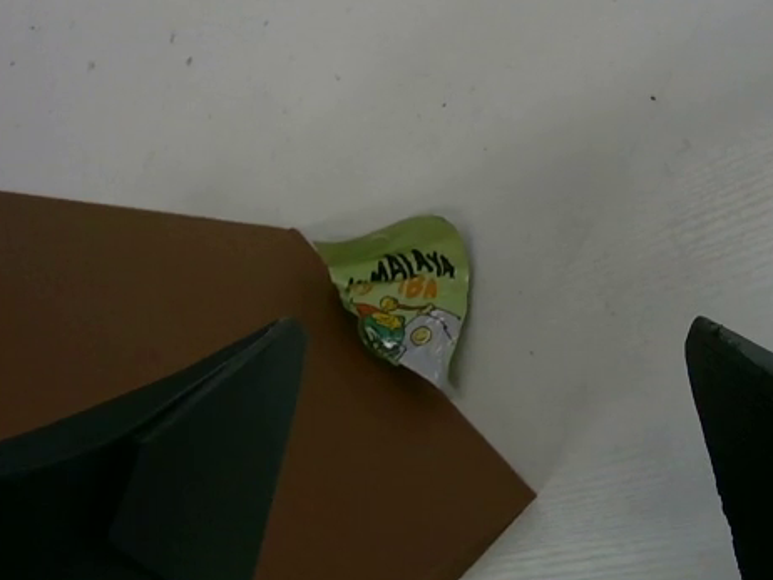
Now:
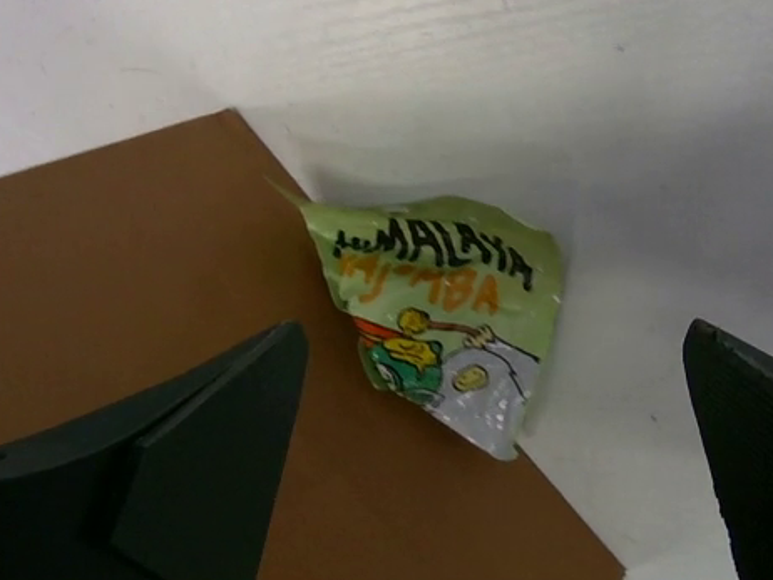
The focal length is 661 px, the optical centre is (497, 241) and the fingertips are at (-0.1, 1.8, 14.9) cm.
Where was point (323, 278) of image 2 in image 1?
[339, 298]
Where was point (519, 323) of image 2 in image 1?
[447, 295]
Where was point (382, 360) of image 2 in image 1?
[370, 324]
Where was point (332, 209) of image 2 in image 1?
[345, 262]
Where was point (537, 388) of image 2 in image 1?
[460, 335]
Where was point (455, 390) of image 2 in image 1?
[412, 343]
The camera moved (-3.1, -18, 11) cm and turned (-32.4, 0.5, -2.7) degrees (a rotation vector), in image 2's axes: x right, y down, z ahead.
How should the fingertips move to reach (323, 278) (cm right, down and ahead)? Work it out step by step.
Match in image 1: (339, 298)
Lens distortion: small
Without the rotation = (339, 298) rotated by (32.4, -0.5, 2.7) degrees = (319, -112)
Parallax in y = -112 − 278 = -390 px
Pixels from centre = -112 − 241 = -353 px
Depth = (focal length × move down − pixels from centre × move ahead) ÷ parallax = (661 × (-18) − (-353) × 11) ÷ (-390) = (-11898 − (-3883)) ÷ (-390) = -8015 ÷ (-390) = 20.6 cm
Right of the camera = (x − centre x) × depth ÷ focal length = (323 − 497) × 20.6 ÷ 661 = -5.4 cm
Down from the camera = (y − centre y) × depth ÷ focal length = (278 − 241) × 20.6 ÷ 661 = 1.2 cm
From the fingertips = (right, down, depth) − fingertips = (-5.4, 1.2, 20.6) − (-0.1, 1.8, 14.9) = (-5.3, -0.6, 5.7) cm
Is that point where the fingertips would close? no
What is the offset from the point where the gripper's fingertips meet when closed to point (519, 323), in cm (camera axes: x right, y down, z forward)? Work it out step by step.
Match in image 1: (447, 295)
Lens distortion: small
Without the rotation = (447, 295) rotated by (32.4, -0.5, 2.7) degrees = (441, -110)
Parallax in y = -110 − 323 = -433 px
Pixels from centre = -110 − 241 = -351 px
Depth = (focal length × move down − pixels from centre × move ahead) ÷ parallax = (661 × (-18) − (-351) × 11) ÷ (-433) = (-11898 − (-3861)) ÷ (-433) = -8037 ÷ (-433) = 18.6 cm
Right of the camera = (x − centre x) × depth ÷ focal length = (519 − 497) × 18.6 ÷ 661 = 0.6 cm
Down from the camera = (y − centre y) × depth ÷ focal length = (323 − 241) × 18.6 ÷ 661 = 2.3 cm
From the fingertips = (right, down, depth) − fingertips = (0.6, 2.3, 18.6) − (-0.1, 1.8, 14.9) = (0.7, 0.5, 3.7) cm
Is that point where the fingertips would close? no
